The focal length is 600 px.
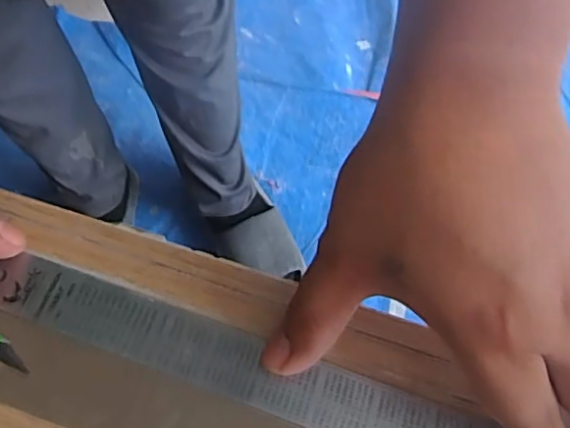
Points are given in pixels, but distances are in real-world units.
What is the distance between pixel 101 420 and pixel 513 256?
0.553 feet

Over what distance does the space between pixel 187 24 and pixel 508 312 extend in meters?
0.491

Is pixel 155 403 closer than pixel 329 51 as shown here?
Yes

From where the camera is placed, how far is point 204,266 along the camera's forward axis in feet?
0.882

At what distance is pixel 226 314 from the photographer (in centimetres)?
26.0

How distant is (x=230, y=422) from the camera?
24.0cm

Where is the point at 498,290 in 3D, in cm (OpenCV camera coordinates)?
(6.5, 2.3, 18.9)

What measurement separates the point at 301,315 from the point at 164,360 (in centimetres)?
6.3

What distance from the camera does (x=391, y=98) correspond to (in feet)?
0.675

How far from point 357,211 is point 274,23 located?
3.177 ft

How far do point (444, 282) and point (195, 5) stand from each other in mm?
469

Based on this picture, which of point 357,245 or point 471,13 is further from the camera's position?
point 357,245

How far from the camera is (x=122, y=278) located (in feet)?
0.867

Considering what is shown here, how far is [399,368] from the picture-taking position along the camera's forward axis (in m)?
0.253

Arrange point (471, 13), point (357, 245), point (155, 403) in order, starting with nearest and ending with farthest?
point (471, 13) < point (357, 245) < point (155, 403)

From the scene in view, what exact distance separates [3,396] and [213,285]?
0.098 m

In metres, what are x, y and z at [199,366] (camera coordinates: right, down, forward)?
(-0.036, 0.064, 0.247)

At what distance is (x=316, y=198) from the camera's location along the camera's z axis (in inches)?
37.92

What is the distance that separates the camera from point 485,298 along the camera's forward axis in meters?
0.190

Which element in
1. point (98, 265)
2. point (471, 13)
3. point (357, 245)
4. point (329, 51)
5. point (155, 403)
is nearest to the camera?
point (471, 13)

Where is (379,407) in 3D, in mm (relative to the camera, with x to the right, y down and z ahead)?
(38, 78, 245)

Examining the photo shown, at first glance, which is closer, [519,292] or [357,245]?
[519,292]

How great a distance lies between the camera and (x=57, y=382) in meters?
0.243
